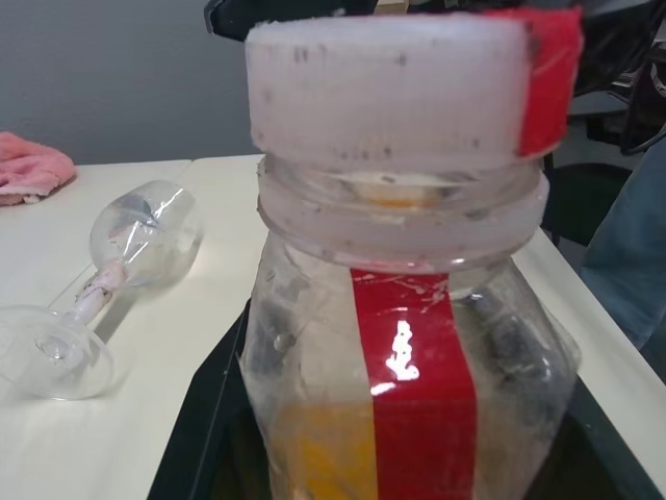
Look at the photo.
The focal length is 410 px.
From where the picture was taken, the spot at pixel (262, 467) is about 65 millimeters away.
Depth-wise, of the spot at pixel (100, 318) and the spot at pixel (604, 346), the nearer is the spot at pixel (604, 346).
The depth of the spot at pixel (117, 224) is 294 millimeters.
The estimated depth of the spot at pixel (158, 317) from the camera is 295 millimeters.
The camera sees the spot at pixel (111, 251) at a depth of 287 millimeters.
